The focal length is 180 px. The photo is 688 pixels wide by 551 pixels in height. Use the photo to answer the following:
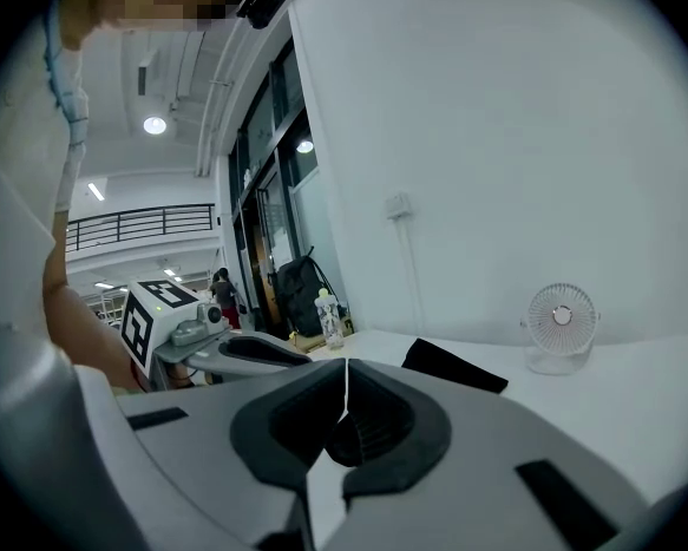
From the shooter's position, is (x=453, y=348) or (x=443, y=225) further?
(x=443, y=225)

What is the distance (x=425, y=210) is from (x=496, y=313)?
42.2cm

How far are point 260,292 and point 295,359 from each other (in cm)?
330.2

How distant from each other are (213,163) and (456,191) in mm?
5802

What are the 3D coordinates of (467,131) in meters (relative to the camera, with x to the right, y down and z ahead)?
(0.399, -0.468, 0.407)

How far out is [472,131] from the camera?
1.299 ft

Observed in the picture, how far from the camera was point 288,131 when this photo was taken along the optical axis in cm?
159.6

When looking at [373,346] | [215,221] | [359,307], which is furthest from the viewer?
[215,221]

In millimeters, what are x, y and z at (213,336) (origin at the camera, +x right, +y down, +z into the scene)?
(-138, 64, 158)

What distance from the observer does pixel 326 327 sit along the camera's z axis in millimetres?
685

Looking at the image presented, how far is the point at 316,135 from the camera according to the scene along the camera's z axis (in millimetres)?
891

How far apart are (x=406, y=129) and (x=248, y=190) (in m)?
2.870

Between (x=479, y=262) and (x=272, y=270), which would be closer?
(x=479, y=262)

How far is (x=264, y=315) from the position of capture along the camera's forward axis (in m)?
3.079

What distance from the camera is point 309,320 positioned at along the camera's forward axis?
0.819 m

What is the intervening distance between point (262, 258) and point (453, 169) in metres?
3.069

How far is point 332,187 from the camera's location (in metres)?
0.870

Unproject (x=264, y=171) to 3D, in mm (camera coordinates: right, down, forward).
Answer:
(-1128, -1469, 2200)

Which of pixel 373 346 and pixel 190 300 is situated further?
pixel 373 346

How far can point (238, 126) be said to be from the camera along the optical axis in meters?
2.932

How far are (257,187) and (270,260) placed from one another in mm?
1175

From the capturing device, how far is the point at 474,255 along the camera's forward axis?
48.4cm

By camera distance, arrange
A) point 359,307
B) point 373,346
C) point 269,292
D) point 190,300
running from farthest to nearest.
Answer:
point 269,292 → point 359,307 → point 373,346 → point 190,300
